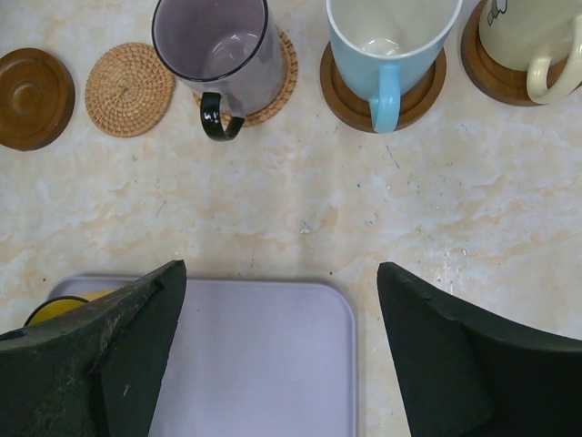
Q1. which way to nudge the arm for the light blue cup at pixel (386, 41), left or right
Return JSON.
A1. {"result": "right"}

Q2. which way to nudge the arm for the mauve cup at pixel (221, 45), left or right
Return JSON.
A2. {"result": "left"}

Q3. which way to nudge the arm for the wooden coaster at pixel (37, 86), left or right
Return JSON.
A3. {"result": "left"}

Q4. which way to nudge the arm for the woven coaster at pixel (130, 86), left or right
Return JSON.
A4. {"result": "left"}

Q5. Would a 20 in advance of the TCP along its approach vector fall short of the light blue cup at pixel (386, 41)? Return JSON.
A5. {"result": false}

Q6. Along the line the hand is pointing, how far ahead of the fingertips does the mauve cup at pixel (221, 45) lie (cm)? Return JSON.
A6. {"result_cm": 26.2}

